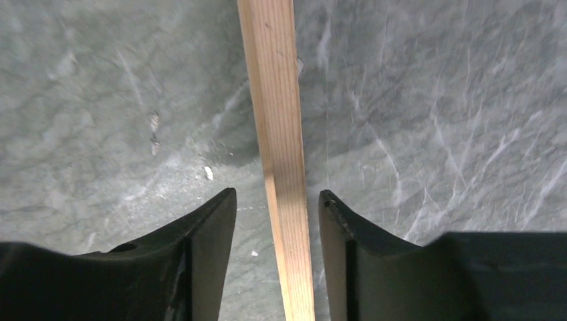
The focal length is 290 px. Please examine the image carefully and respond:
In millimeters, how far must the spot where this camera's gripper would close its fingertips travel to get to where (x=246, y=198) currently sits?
35

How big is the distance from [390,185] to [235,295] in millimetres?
137

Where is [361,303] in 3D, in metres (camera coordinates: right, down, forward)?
(0.017, 0.034, 0.068)

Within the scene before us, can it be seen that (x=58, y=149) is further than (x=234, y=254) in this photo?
No

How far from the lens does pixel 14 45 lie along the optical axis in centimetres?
12.9

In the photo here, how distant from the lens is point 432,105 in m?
0.164

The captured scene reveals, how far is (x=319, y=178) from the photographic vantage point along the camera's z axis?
0.176 metres

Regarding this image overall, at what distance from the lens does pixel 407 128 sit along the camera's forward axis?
6.63 inches

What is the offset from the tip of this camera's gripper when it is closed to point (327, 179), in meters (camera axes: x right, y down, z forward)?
(0.030, -0.006, 0.028)

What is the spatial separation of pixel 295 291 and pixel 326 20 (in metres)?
0.168

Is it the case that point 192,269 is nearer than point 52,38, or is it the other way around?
point 192,269

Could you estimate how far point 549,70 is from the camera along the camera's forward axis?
16.2 cm

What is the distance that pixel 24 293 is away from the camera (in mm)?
35

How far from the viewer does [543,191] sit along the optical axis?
0.661 ft

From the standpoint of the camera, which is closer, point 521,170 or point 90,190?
point 90,190

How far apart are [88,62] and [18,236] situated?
4.71 inches

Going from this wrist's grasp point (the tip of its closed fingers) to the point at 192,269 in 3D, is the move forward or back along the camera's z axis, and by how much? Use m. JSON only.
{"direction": "back", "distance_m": 0.065}

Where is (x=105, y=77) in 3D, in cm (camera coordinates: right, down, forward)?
(-8.9, -3.9, 13.9)

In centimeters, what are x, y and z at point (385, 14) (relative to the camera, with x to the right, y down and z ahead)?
(4.7, -7.0, 14.0)

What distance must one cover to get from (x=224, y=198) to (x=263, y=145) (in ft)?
0.111

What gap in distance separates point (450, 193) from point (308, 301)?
12.3cm

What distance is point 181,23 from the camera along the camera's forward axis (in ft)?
0.435

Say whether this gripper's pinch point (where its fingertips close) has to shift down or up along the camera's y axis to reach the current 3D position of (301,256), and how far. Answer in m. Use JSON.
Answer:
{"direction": "down", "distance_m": 0.042}

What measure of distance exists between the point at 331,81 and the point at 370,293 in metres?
0.114

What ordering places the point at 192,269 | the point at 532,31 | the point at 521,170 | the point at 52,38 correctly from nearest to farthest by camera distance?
the point at 192,269 < the point at 52,38 < the point at 532,31 < the point at 521,170

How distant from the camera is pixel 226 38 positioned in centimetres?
13.7

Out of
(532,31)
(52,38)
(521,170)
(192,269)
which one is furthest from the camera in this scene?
(521,170)
